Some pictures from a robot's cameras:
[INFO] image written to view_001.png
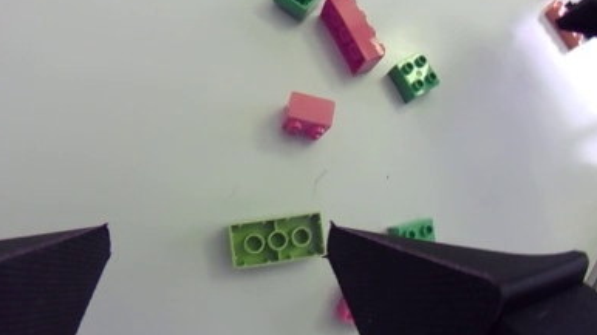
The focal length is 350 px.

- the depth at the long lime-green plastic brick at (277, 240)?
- 9.4 inches
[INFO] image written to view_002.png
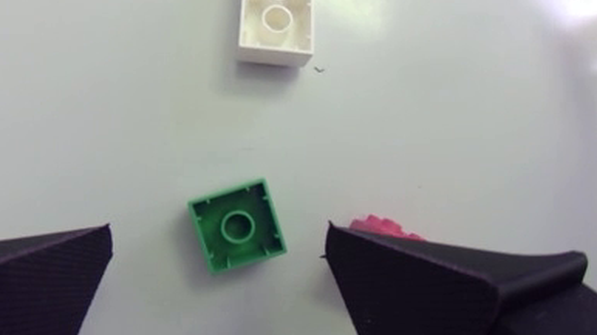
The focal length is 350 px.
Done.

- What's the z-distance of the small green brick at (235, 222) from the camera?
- 5.3 inches
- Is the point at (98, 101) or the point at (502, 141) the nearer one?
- the point at (98, 101)
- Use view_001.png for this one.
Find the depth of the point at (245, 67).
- 10.5 inches
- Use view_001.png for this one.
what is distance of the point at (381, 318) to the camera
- 3.4 inches
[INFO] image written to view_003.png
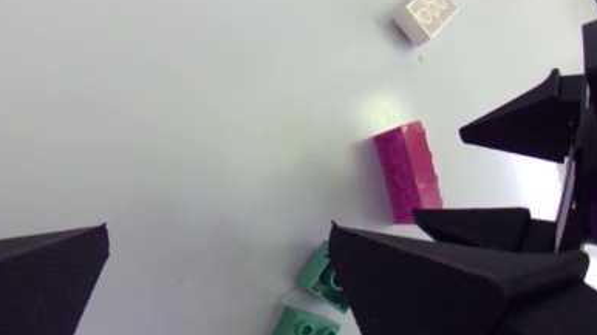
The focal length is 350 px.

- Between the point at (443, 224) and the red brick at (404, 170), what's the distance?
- 2.5 inches
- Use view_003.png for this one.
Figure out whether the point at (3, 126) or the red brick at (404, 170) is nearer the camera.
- the point at (3, 126)
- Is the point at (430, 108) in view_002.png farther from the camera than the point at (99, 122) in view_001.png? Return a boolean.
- false
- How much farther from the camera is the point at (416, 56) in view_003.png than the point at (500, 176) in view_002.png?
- 3.1 inches
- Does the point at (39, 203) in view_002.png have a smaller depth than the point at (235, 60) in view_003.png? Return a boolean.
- true
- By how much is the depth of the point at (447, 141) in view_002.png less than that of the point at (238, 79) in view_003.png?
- 1.1 inches
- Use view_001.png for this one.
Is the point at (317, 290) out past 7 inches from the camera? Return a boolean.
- true
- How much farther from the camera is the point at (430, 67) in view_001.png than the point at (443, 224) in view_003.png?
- 4.5 inches
